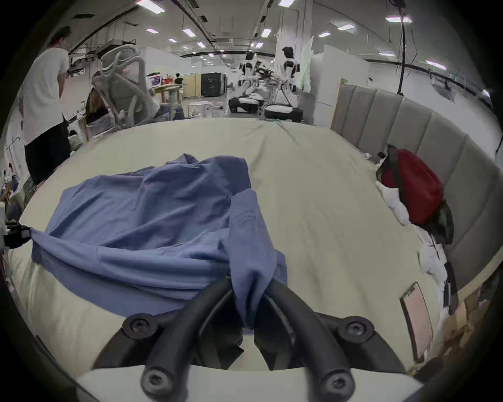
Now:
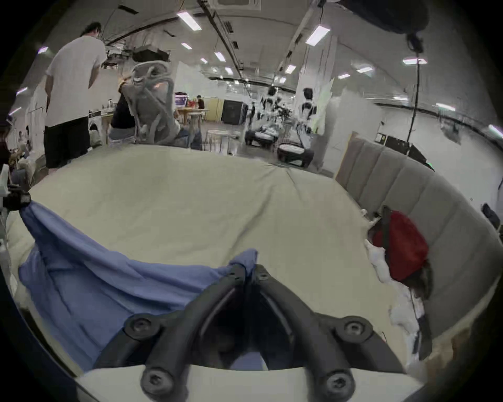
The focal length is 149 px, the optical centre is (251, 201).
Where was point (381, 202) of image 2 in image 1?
[384, 142]
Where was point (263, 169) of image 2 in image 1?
[253, 124]
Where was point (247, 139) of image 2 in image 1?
[231, 107]
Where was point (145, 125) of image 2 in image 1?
[122, 111]
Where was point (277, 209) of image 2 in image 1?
[275, 155]
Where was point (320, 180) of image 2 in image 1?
[314, 129]
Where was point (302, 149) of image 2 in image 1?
[291, 108]
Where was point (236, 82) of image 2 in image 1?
[210, 54]
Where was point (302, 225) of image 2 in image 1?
[306, 168]
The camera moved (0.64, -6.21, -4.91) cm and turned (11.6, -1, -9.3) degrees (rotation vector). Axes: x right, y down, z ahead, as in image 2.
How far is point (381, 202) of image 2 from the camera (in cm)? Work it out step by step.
Match in image 1: (384, 142)
Lens distortion: too large to triangulate
Depth by eye ≈ 51.1 cm
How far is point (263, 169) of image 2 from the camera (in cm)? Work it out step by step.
Match in image 1: (253, 124)
Lens distortion: too large to triangulate
Depth by eye ≈ 82.8 cm
